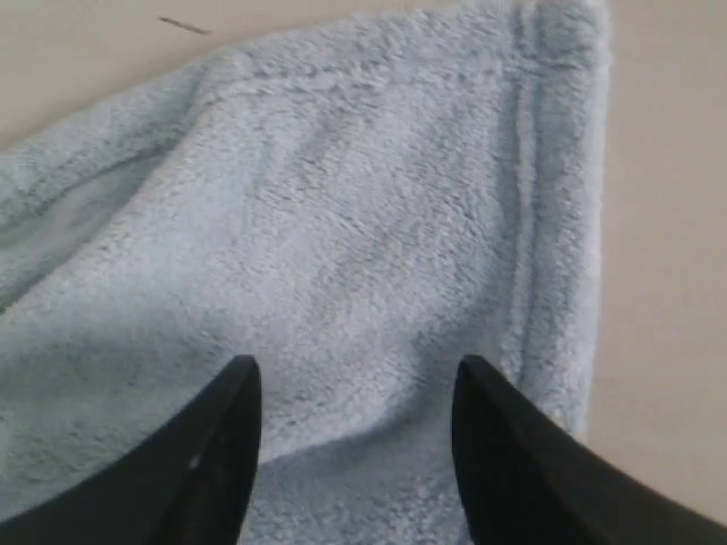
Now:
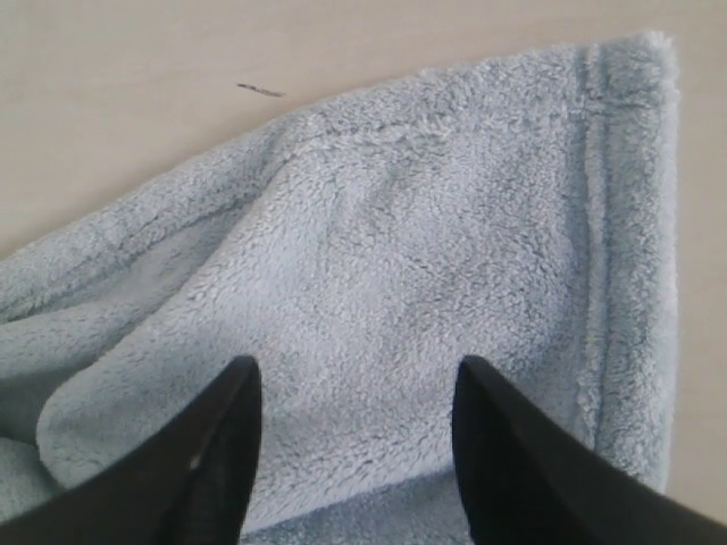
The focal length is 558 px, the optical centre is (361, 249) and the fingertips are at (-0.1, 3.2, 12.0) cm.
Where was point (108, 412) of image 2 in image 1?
[14, 367]
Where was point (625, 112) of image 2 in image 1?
[557, 72]
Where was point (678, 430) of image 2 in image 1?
[594, 395]
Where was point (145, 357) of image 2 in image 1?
[54, 309]
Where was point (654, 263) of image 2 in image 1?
[579, 229]
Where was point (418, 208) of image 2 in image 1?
[350, 163]
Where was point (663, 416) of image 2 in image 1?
[582, 381]
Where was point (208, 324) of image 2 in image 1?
[123, 276]
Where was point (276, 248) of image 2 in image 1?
[199, 198]
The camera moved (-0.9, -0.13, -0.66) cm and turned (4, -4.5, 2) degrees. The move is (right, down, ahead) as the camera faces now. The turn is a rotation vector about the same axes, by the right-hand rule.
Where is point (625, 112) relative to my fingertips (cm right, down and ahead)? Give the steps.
Same point in image 1: (557, 72)
Lens distortion: small, but there's too little parallax to triangulate reliably
Depth ≈ 15.6 cm
Right of the camera = (x − centre x) × depth ÷ focal length = (625 − 361) × 15.6 ÷ 558 = 7.4 cm
Down from the camera = (y − centre y) × depth ÷ focal length = (112 − 249) × 15.6 ÷ 558 = -3.8 cm
Offset = (right, down, depth) − fingertips = (7.4, -3.8, 15.6) − (-0.1, 3.2, 12.0) = (7.5, -7.0, 3.6) cm
Would closing now pinch that exact spot? no
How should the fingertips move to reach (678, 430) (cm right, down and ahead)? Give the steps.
Same point in image 1: (594, 395)
Lens distortion: small
Without the rotation = (594, 395) rotated by (-4, 4.5, -2) degrees = (659, 434)
Disparity in x = 659 − 678 = -19 px
Pixels from centre = 659 − 361 = 298 px
Depth = (focal length × move right − pixels from centre × move ahead) ÷ disparity = (558 × (-0.9) − 298 × (-0.66)) ÷ (-19) = (-502.2 − (-196.68)) ÷ (-19) = -305.52 ÷ (-19) = 16.1 cm
Right of the camera = (x − centre x) × depth ÷ focal length = (678 − 361) × 16.1 ÷ 558 = 9.1 cm
Down from the camera = (y − centre y) × depth ÷ focal length = (430 − 249) × 16.1 ÷ 558 = 5.2 cm
Offset = (right, down, depth) − fingertips = (9.1, 5.2, 16.1) − (-0.1, 3.2, 12.0) = (9.2, 2.0, 4.1) cm
Would closing now pinch that exact spot? no
